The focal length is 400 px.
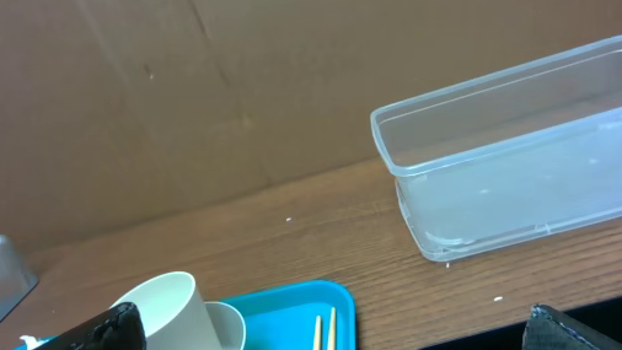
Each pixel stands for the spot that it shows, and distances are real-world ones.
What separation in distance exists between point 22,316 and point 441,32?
0.696 metres

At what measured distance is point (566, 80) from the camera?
45.5cm

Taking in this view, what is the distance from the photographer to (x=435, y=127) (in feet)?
1.582

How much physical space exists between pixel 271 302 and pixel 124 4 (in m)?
0.449

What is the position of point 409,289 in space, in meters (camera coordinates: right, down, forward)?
(0.090, 0.103, 0.355)

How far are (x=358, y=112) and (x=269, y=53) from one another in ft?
0.509

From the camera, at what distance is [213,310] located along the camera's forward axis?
1.139ft

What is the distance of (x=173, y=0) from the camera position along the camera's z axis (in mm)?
550

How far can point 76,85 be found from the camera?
610 mm

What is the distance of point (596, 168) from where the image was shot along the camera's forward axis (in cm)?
32.1

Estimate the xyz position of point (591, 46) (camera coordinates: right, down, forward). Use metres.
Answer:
(0.326, -0.150, 0.443)

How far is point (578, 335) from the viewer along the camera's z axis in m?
0.072

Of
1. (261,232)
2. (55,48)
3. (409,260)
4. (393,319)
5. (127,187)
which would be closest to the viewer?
(393,319)

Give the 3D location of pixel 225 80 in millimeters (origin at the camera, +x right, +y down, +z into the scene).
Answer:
(-124, -139, 594)

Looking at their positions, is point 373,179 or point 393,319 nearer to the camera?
point 393,319

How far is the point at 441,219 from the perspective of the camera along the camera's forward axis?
1.157 feet

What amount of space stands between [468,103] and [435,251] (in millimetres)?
199

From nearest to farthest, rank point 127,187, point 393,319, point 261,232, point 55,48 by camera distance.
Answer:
1. point 393,319
2. point 261,232
3. point 55,48
4. point 127,187

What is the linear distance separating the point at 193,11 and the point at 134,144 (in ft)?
0.760

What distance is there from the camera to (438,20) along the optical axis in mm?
540

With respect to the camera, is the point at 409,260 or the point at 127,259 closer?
the point at 409,260

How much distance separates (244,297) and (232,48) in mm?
352
